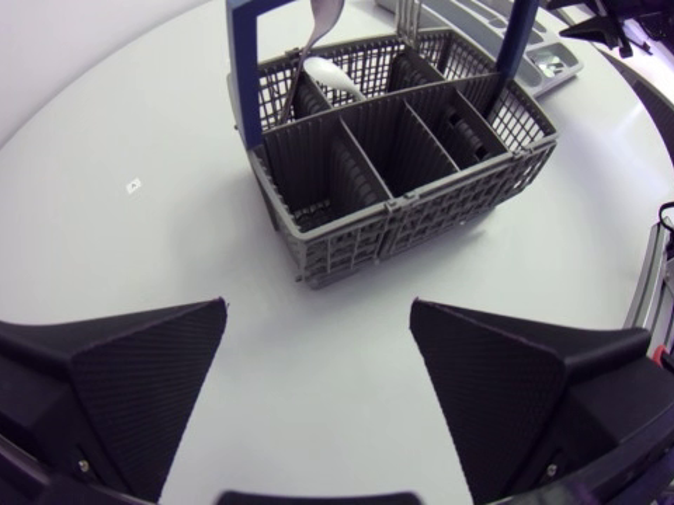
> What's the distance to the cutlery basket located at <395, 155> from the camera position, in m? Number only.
0.247
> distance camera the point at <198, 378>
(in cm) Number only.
8.5
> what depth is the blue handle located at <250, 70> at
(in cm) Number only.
12.5
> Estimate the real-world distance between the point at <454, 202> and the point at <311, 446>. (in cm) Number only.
21.3
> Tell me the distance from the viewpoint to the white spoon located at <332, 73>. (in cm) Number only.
21.3
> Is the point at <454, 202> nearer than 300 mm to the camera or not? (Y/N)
Y.
